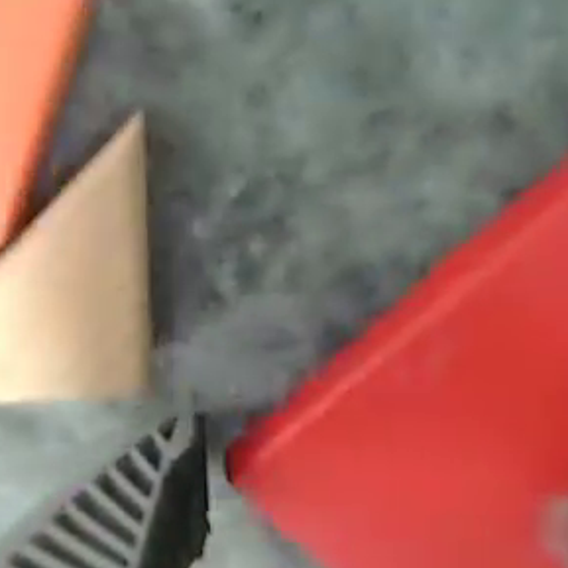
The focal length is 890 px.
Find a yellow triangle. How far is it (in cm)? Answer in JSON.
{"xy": [54, 327], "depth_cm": 10.5}
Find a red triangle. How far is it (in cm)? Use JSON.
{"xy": [411, 468], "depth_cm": 11.6}
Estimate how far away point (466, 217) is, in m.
0.111
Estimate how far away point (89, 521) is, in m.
0.097
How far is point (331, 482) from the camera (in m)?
0.116
